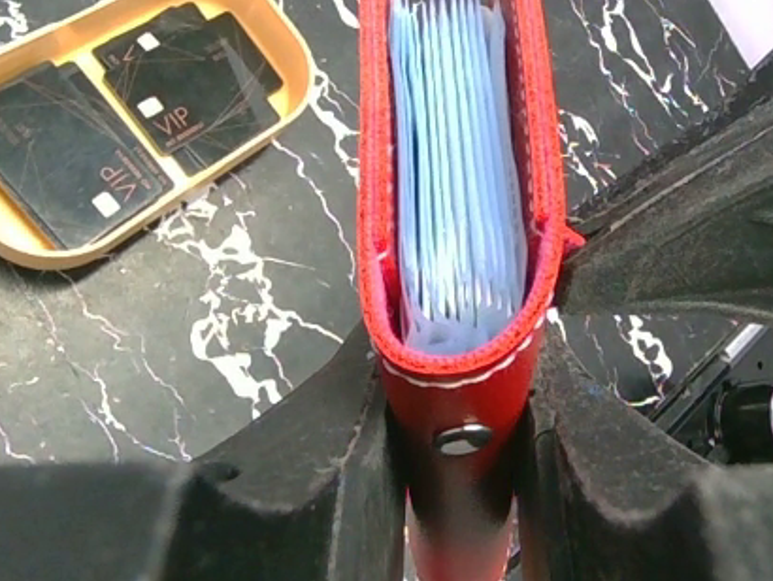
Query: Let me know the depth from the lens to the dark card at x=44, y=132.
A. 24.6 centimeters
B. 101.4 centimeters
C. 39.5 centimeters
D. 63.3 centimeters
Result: C
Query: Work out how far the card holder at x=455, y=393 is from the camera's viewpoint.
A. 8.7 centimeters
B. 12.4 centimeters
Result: A
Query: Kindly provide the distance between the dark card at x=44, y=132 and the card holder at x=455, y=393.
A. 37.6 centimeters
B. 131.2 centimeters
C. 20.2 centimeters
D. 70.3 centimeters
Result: A
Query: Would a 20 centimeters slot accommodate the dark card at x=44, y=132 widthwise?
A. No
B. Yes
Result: B
